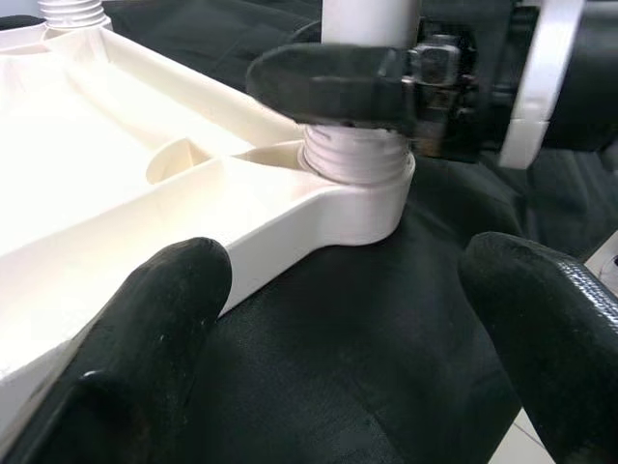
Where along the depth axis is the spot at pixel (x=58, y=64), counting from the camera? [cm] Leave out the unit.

27.1

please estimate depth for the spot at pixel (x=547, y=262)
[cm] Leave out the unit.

7.3

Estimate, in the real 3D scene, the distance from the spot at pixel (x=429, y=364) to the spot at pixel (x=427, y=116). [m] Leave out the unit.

0.083

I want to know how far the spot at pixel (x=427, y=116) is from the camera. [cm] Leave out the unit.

12.5

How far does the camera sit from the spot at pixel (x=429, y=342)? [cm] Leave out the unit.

13.9

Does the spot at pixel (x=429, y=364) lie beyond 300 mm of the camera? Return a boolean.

False

